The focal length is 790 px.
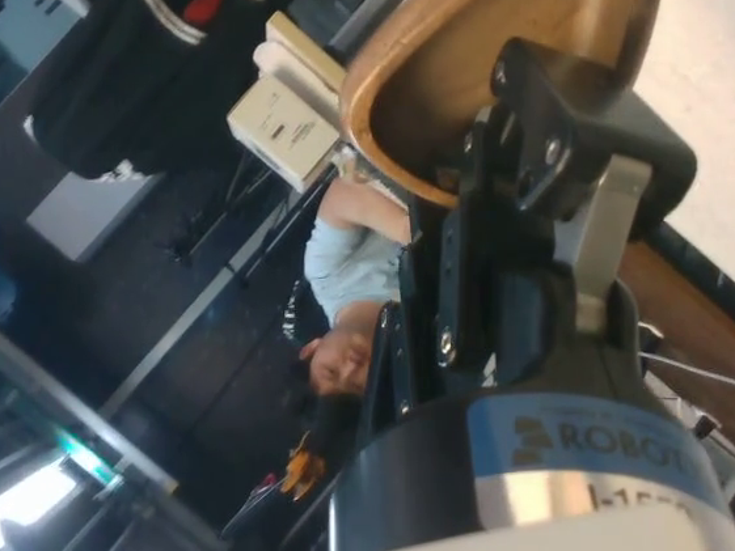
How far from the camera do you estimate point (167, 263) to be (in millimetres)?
4426

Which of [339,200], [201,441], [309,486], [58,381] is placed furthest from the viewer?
[201,441]

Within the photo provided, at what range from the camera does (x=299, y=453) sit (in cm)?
283.3

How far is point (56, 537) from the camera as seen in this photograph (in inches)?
126.05

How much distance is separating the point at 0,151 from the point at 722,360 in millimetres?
4492

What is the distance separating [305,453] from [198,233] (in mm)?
1569

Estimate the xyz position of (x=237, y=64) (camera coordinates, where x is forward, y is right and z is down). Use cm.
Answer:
(227.9, -37.1, -60.4)

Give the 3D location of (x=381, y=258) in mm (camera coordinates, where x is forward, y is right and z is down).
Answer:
(1817, 33, -39)

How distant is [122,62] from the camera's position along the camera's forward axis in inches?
87.40

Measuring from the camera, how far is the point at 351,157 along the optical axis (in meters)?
1.395

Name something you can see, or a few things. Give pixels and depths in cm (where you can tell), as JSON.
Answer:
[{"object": "cup", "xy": [481, 68]}, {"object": "person", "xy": [350, 276], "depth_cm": 182.5}]

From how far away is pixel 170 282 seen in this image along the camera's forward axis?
14.478ft

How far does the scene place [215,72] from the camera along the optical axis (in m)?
2.264

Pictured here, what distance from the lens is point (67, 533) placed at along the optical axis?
3.326 m

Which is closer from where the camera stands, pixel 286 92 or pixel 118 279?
pixel 286 92

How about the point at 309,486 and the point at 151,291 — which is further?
the point at 151,291

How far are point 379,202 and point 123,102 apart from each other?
102.2cm

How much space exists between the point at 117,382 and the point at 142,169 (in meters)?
2.300
